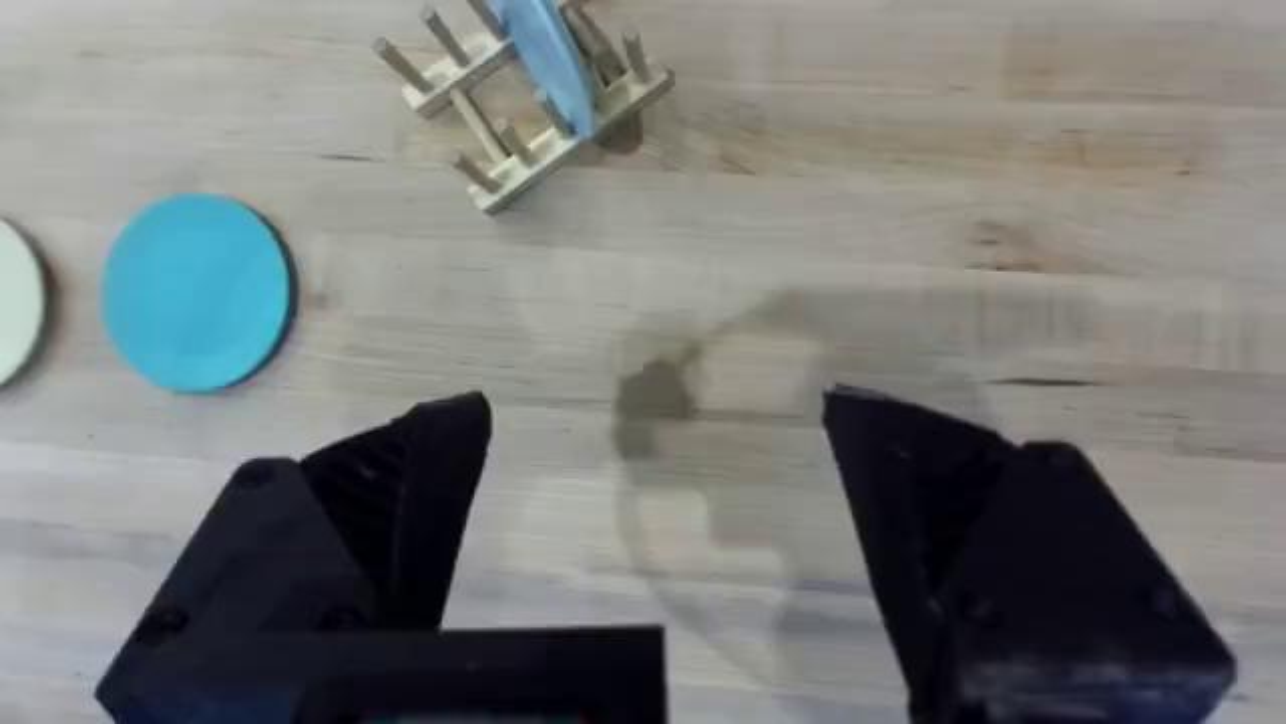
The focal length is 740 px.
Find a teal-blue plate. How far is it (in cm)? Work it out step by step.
Location: (195, 292)
Edges: (199, 194), (199, 393)
Apparent size = 393 - 194 = 199 px
Real size ≈ 11.6 cm
Depth = focal length * real size / apparent size = 740 * 11.6 / 199 = 43.1 cm
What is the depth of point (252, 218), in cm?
42.3
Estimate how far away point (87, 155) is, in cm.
44.2
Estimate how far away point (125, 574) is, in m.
0.437
